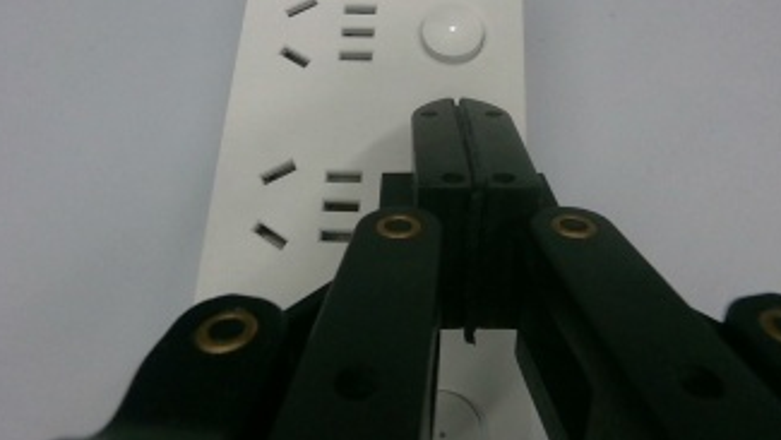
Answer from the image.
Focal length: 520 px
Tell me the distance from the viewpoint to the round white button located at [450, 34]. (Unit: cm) 12.4 centimetres.
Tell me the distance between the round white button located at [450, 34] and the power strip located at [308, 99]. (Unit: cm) 3.7 centimetres.
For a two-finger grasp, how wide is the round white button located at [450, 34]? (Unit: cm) 1.5 centimetres.
